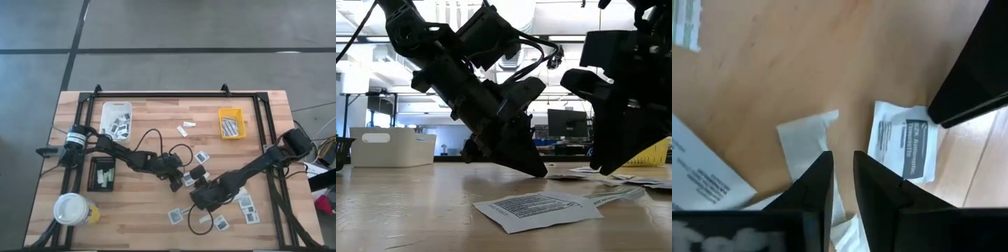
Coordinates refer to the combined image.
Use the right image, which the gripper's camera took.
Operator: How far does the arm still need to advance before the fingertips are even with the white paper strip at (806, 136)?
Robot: Around 0.008 metres to go.
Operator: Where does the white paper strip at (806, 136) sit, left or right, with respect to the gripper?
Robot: Left, I think.
